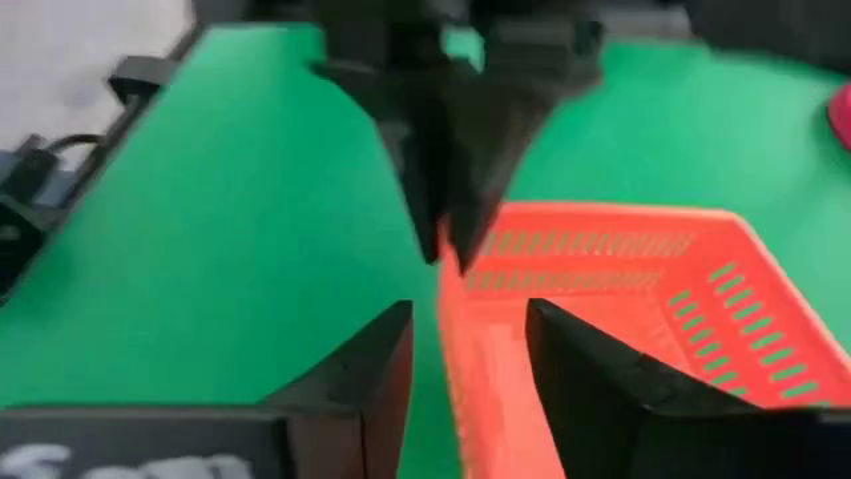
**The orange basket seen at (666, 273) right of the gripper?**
yes

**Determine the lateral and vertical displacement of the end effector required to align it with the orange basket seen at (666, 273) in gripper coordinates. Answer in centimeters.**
10.8 cm to the right, then 3.4 cm down

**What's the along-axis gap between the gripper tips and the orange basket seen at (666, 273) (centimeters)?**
10.1 cm

